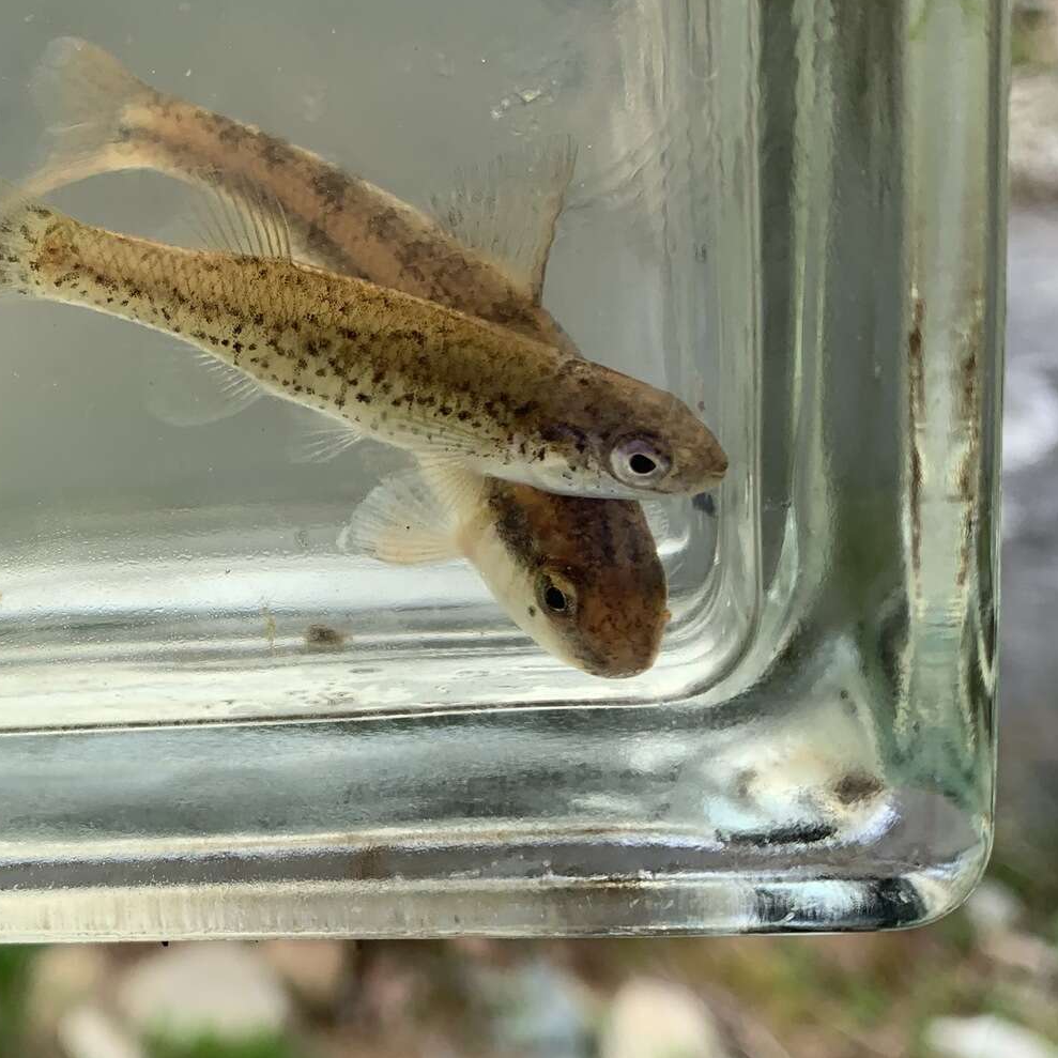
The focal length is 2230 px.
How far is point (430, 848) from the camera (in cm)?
64.8
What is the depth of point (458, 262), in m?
0.75
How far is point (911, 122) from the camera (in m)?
0.67
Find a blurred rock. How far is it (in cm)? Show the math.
Location: (204, 994)
Edge pixels: (117, 990), (286, 998)
Size in pixels = √((286 - 117)² + (998 - 990)²) = 169 px
True size ≈ 8.0 cm
Distance from the camera = focal length × true size / size in pixels = 2230 × 8.0 / 169 = 105.6 cm
